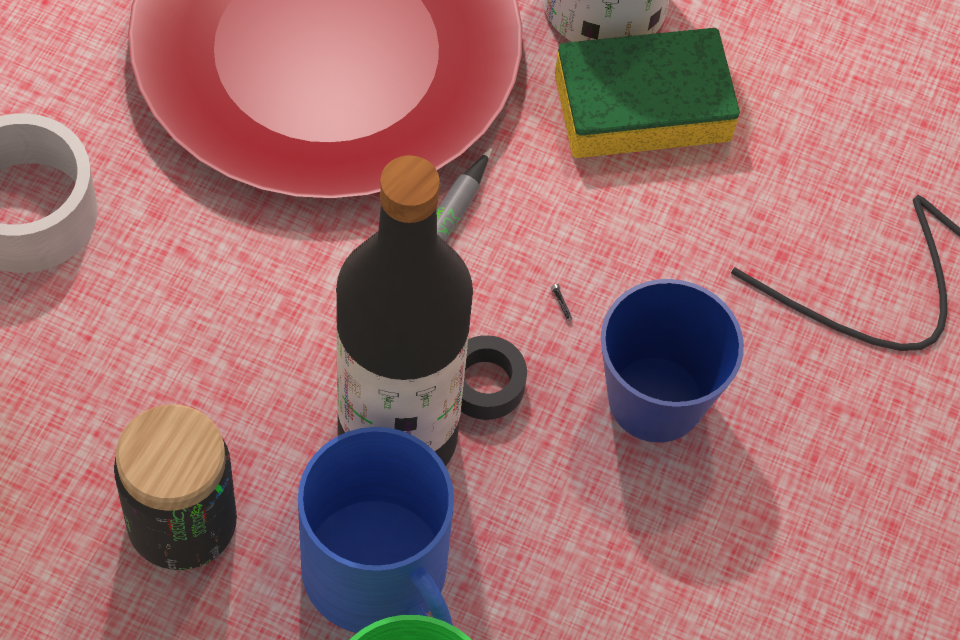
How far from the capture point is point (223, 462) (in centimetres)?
124.1

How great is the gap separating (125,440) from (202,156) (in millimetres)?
257

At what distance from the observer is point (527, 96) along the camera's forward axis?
1493 mm

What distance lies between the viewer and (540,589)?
1323 mm

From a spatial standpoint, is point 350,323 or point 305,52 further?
point 305,52

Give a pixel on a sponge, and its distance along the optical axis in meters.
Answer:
(646, 92), 1.458 meters

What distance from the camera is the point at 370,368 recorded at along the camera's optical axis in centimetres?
121.5

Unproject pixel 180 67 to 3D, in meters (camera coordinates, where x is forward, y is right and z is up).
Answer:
(1.475, -0.204, 0.172)

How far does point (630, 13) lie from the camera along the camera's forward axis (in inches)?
57.90

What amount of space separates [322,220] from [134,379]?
0.17 meters

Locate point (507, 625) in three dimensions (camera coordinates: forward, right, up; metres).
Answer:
(1.311, 0.017, -0.185)

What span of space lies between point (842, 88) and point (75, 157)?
52.9 cm

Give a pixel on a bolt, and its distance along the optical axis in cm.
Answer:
(561, 301), 141.3 cm

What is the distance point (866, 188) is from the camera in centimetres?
147.3

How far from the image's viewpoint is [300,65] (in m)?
1.49

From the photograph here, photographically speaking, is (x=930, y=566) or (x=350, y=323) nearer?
(x=350, y=323)

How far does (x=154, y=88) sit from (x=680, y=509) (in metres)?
0.45

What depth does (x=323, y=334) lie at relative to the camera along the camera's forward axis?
1397 mm

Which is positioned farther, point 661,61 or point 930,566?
point 661,61
